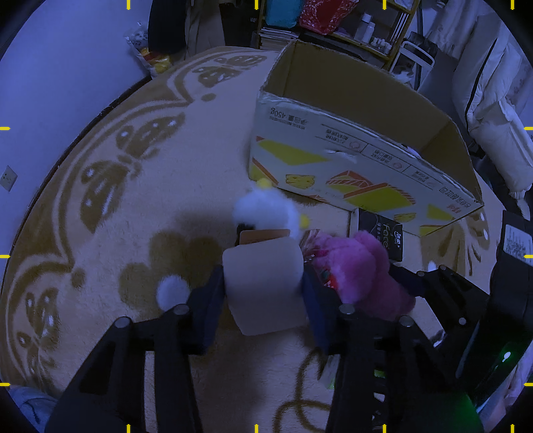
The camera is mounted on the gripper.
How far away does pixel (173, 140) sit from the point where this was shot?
226 mm
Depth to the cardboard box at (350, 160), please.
144 mm
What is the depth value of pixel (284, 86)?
227 mm
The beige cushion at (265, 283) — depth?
110 mm
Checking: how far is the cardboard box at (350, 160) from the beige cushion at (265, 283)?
110 mm
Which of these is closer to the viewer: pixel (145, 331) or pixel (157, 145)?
pixel (145, 331)
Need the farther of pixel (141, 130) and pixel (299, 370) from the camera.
pixel (141, 130)
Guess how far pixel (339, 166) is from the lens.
155 mm
